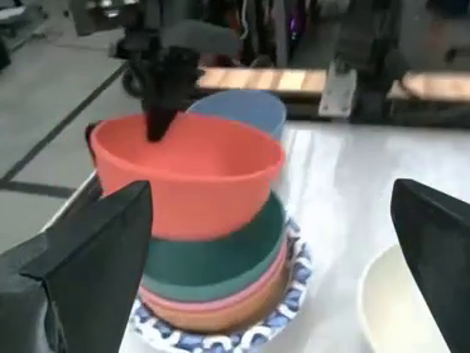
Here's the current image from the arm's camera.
Is the gap between the fingertips and the dark green bowl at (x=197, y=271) smaller than 14 cm? Write 1 for yes and 0 for no.

0

